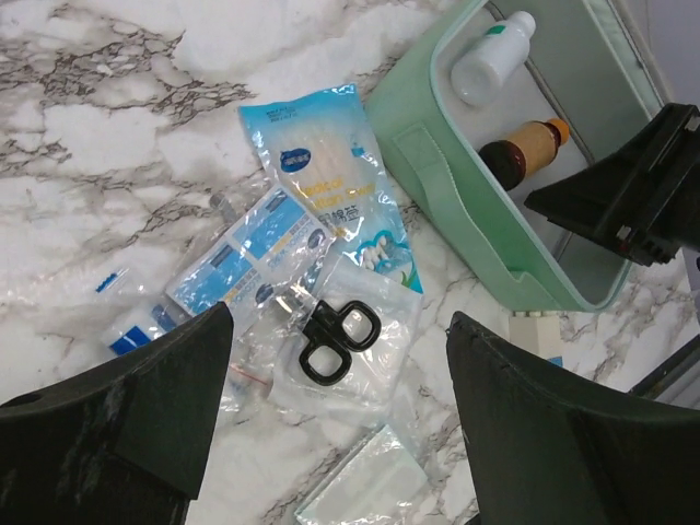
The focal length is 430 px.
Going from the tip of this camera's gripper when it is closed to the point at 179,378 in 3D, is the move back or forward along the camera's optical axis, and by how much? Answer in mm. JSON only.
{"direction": "back", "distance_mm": 37}

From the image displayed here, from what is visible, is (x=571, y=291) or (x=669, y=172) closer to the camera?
(x=669, y=172)

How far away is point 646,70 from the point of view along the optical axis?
0.399 metres

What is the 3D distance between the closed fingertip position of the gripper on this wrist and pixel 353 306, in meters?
0.148

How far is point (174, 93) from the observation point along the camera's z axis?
10.70 inches

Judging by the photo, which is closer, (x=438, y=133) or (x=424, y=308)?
(x=438, y=133)

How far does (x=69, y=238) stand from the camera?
238 mm

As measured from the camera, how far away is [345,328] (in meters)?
0.296

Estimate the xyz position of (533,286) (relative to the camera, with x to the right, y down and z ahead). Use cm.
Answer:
(14.4, 1.5, 34.2)

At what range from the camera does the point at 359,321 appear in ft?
0.987

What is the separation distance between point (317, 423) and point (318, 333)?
69 millimetres

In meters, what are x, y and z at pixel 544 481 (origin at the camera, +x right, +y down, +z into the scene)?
(0.034, 0.038, 0.074)

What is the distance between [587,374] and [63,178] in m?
0.503

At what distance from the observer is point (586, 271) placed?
0.381 meters

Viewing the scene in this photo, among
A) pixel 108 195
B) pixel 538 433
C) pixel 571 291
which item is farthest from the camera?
pixel 571 291

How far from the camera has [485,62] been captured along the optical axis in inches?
13.79

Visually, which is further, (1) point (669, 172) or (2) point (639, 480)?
(1) point (669, 172)

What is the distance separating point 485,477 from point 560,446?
0.045m

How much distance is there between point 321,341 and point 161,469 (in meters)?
0.189

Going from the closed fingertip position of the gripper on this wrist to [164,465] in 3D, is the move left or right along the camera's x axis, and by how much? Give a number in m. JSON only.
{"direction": "left", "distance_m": 0.039}

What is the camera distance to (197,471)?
12.6 cm

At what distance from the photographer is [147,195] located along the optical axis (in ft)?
0.852

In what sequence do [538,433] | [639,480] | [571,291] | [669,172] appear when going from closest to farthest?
[639,480] < [538,433] < [669,172] < [571,291]

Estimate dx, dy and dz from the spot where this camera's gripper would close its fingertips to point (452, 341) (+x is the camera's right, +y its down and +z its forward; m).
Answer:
(0.039, 0.005, -0.010)

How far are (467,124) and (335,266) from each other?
20.0 centimetres

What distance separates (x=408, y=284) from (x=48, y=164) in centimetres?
24.8

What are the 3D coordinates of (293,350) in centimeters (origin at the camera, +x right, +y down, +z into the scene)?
(-4.0, 5.6, 28.8)
